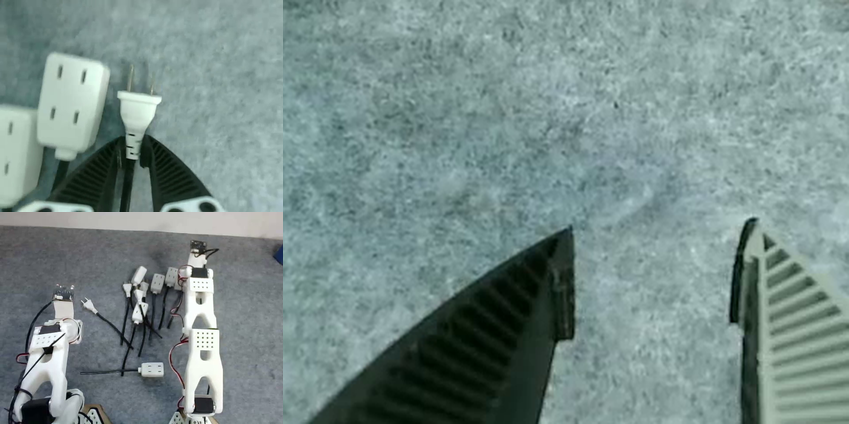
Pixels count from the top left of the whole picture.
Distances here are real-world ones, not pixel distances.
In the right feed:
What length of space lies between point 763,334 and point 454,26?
0.09 metres

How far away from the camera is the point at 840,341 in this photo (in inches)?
3.79

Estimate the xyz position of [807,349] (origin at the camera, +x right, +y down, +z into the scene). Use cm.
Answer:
(3.3, 1.9, 9.6)

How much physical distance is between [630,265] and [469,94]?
50 mm

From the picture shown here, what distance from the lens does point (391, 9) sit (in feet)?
0.49

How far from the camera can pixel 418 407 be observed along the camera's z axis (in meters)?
0.09

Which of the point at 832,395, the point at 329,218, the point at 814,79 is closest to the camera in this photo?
the point at 832,395

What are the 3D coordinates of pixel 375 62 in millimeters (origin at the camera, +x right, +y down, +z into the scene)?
(-41, -33, 152)

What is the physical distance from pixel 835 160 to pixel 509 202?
6.8 cm

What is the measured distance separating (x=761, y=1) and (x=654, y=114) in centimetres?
3.2

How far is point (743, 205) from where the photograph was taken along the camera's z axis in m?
0.14

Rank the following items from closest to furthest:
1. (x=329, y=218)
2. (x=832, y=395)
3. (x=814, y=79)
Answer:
(x=832, y=395)
(x=814, y=79)
(x=329, y=218)

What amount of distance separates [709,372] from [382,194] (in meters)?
0.08

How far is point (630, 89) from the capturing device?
0.14 metres

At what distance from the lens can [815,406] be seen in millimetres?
86

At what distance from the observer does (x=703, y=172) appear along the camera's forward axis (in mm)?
142

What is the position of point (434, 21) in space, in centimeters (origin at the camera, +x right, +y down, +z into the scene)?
(-2.8, -4.1, 14.9)

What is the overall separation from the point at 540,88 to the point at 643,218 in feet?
0.12

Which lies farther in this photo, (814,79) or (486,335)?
(814,79)

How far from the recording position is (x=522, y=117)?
0.15 metres

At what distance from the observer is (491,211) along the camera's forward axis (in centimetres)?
15.1

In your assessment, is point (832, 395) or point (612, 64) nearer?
point (832, 395)
